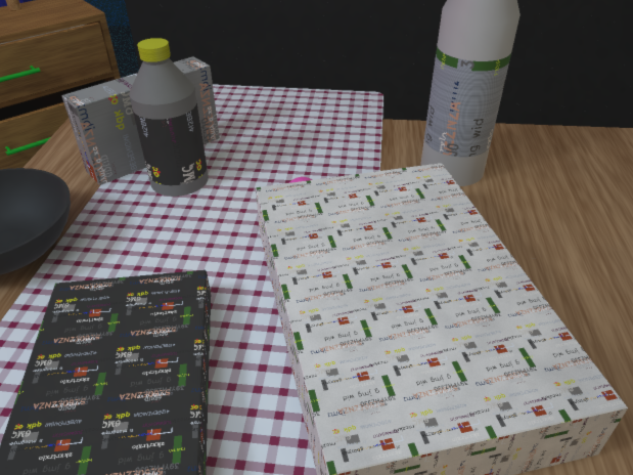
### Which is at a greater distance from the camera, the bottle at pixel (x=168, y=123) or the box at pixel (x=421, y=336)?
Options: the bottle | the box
the bottle

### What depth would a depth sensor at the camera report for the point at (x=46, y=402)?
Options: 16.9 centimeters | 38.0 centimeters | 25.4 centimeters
38.0 centimeters

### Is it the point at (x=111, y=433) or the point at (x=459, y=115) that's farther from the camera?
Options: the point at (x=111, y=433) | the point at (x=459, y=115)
the point at (x=459, y=115)

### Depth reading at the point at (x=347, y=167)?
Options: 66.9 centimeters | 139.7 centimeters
66.9 centimeters

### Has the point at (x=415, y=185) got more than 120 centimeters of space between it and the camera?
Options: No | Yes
No

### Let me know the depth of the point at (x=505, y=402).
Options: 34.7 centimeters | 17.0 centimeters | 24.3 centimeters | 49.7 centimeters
34.7 centimeters

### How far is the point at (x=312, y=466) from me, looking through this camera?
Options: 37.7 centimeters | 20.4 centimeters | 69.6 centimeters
37.7 centimeters

